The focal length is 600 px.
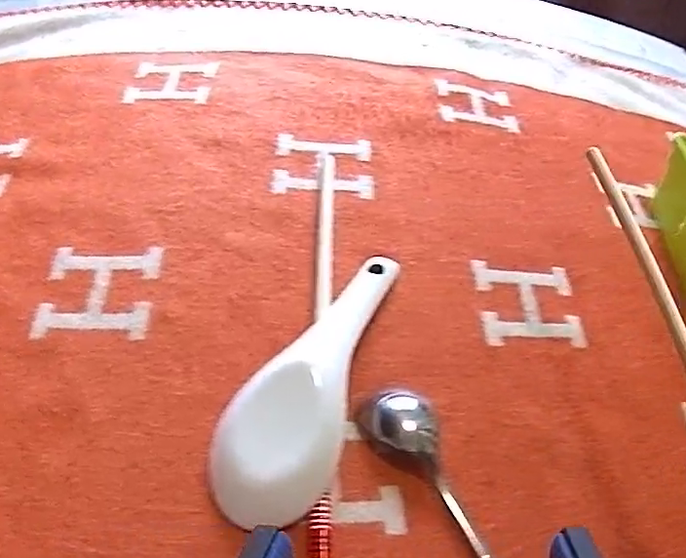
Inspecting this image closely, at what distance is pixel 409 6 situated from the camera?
16.85 inches

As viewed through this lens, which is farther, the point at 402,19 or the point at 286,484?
the point at 402,19

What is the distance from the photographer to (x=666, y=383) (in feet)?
0.746

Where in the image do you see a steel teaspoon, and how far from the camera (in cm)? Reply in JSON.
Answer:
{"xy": [405, 421], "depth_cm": 19.2}

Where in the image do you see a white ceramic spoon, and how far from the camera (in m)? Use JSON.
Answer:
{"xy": [288, 436], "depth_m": 0.174}

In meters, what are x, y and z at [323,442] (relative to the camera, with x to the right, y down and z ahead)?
(-0.006, 0.048, 0.174)

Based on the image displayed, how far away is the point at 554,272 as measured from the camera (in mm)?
259

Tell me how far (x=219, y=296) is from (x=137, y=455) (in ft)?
0.227

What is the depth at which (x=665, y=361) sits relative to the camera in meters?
0.235

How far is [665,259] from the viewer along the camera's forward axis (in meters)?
0.281

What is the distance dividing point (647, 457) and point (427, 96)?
0.231m

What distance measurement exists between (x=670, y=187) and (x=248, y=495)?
0.860 ft

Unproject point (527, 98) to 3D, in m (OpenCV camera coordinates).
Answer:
(0.114, -0.119, 0.361)

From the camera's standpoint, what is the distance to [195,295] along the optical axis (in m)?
0.223

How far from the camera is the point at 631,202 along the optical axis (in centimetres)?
30.9

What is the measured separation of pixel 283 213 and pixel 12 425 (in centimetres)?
13.9

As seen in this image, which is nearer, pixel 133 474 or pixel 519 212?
pixel 133 474

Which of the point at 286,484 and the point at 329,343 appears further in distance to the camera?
the point at 329,343

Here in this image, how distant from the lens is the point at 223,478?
0.560ft
